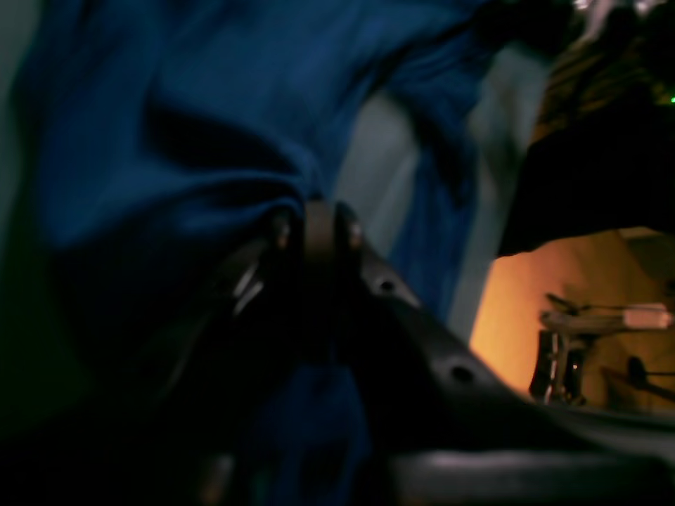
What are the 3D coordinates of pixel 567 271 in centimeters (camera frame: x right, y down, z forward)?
(138.2, 11.3, 241.2)

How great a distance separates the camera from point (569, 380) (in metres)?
2.103

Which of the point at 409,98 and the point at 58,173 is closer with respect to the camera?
the point at 58,173

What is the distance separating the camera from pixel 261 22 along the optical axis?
264 millimetres

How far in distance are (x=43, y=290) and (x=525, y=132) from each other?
548mm

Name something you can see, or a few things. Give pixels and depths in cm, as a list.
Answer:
- t-shirt (189,127): 21.4 cm

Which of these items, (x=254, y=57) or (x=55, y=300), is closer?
(x=55, y=300)

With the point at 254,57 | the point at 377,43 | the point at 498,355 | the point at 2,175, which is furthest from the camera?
the point at 498,355

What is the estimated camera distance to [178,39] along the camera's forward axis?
0.738ft

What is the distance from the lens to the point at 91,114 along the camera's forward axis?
188mm

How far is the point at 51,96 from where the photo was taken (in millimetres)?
187

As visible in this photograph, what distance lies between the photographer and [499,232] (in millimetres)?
447

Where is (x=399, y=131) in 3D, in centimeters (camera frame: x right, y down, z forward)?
(5.6, -11.2, 36.0)

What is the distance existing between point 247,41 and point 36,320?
0.210 meters

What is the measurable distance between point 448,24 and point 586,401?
251.1 centimetres

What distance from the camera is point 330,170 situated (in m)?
0.289

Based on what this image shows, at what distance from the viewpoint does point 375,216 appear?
0.327 m

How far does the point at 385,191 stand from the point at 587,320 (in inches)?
86.20
